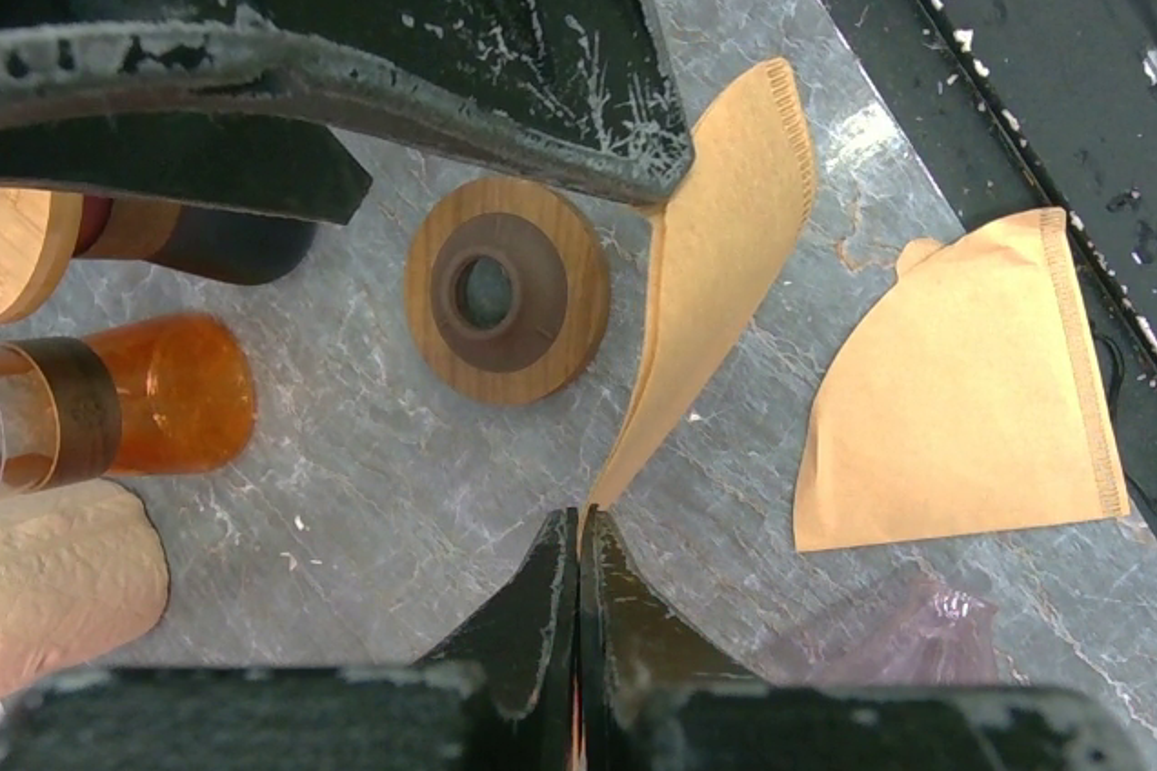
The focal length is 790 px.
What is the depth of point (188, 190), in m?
0.154
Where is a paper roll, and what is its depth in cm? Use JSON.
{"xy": [8, 588], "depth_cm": 39.7}
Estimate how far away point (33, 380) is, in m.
0.335
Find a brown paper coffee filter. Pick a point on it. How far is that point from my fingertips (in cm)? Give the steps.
Where the fingertips would meet: pixel (581, 529), depth ≈ 14.9 cm
Brown paper coffee filter: pixel (961, 437), depth ≈ 29.2 cm
Ahead = object depth - fingertip depth = 29.2 - 14.9 = 14.3 cm
Right of the fingertips ≈ 14.0 cm
Down from the fingertips ≈ -1.6 cm
Total distance = √(ahead² + right² + down²) = √(14.3² + 14.0² + (-1.6)²) = 20.1 cm
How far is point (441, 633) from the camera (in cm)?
40.6
